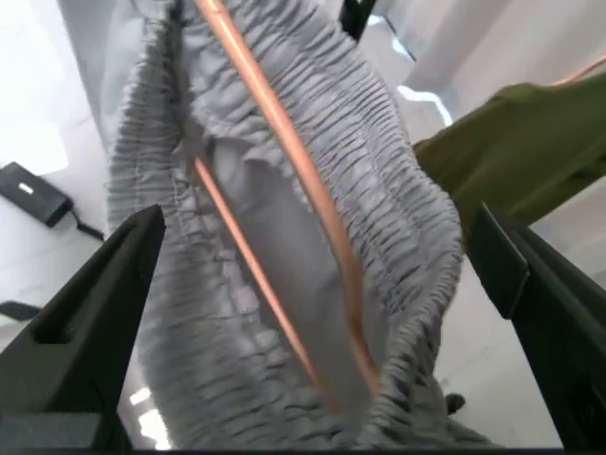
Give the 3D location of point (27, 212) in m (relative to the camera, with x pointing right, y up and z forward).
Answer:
(-0.760, 0.040, 1.082)

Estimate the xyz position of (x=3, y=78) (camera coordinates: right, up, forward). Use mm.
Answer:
(-943, 467, 1225)

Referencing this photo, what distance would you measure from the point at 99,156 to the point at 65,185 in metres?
0.13

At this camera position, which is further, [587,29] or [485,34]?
[485,34]

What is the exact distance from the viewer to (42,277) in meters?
1.06

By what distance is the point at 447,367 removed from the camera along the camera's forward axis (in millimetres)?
1194

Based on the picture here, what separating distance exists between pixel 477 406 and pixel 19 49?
1791 millimetres

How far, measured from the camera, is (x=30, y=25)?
131.1 centimetres

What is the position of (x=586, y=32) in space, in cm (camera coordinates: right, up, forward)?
(68.7, 47.3, 99.9)

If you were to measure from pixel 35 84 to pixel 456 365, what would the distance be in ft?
5.11

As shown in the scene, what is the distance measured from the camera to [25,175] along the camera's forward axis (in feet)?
3.62

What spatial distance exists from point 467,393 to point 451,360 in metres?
0.10

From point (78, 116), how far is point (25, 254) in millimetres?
462

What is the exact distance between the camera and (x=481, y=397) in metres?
1.18

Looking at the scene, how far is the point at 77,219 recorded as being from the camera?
113.7 centimetres

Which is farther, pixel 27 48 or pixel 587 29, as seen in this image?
pixel 27 48

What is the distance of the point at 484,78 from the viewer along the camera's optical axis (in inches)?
52.04

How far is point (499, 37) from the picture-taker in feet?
4.02

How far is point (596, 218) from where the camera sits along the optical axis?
1154mm

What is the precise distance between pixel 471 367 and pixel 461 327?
0.374ft
